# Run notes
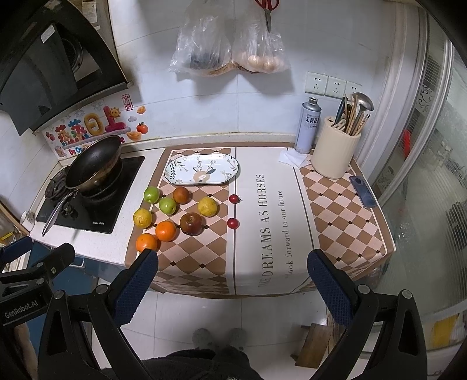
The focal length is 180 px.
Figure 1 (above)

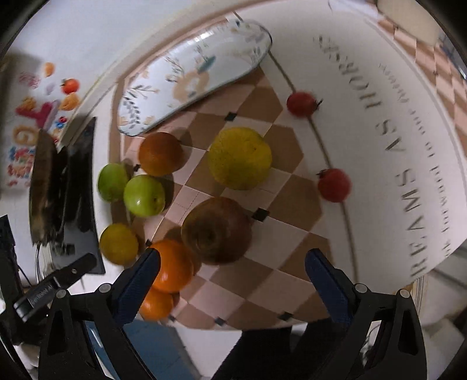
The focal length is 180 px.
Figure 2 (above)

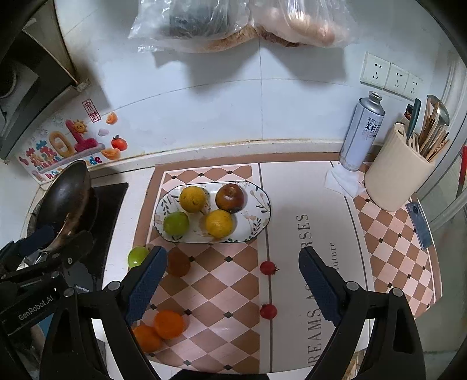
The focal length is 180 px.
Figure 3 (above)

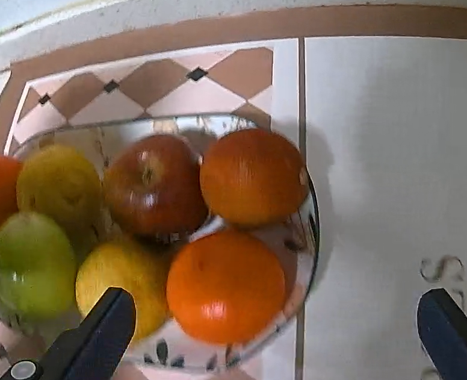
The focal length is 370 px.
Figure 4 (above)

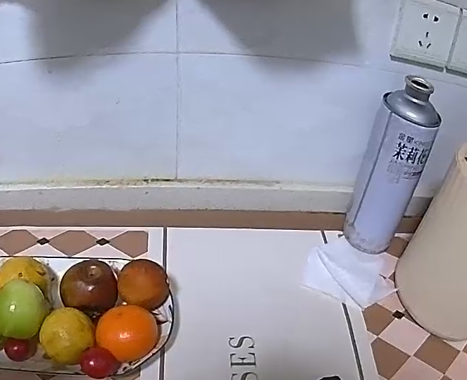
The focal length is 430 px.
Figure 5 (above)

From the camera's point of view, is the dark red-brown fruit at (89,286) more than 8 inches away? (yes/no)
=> Yes.
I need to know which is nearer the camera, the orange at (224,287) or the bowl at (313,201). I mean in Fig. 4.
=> I'd say the orange.
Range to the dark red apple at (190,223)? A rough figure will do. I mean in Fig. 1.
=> It's 19 inches away.
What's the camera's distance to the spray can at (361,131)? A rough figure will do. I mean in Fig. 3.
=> Around 14 inches.
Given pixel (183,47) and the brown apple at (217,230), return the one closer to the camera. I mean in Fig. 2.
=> Closer: the brown apple at (217,230)
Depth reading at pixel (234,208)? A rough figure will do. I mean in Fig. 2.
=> Close to 6 inches.
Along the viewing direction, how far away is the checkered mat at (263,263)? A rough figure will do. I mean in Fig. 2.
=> 7 inches.
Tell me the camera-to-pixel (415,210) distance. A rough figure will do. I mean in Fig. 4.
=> Close to 8 inches.
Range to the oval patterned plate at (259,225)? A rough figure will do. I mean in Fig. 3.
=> The camera is 15 inches from the oval patterned plate at (259,225).
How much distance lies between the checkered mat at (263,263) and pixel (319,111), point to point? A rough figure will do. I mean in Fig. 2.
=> They're about 7 inches apart.
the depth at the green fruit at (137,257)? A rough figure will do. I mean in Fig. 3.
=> Around 13 inches.
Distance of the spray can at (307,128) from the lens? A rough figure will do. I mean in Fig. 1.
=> Maybe 25 inches.
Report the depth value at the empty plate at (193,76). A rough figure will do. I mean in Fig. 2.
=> I'd say 9 inches.
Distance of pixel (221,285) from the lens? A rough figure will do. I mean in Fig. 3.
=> Somewhere near 13 inches.
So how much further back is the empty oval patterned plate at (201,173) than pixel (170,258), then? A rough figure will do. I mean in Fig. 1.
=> Around 8 inches deeper.
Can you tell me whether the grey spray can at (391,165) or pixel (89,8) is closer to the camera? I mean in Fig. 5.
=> Pixel (89,8) is nearer.
